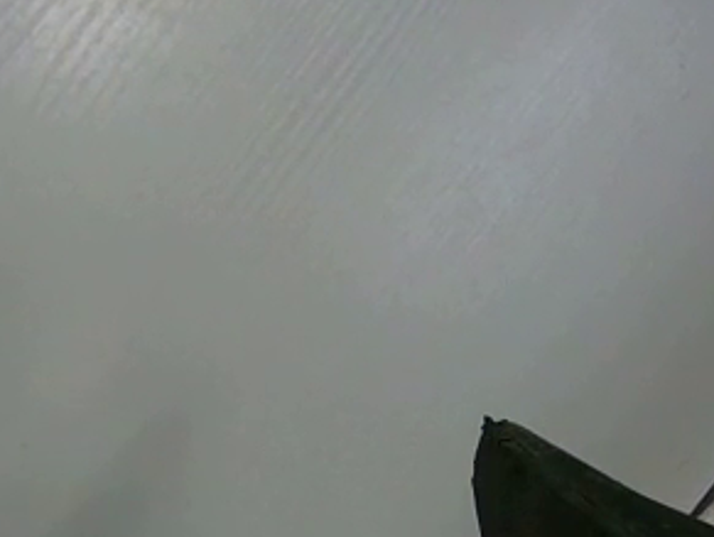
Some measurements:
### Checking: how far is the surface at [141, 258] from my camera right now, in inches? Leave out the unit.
12.2

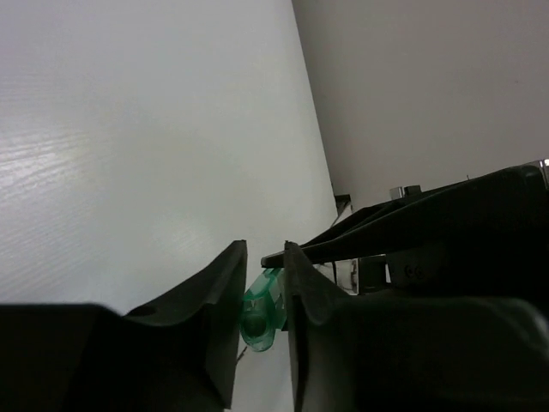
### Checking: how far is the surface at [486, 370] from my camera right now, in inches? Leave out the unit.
1.2

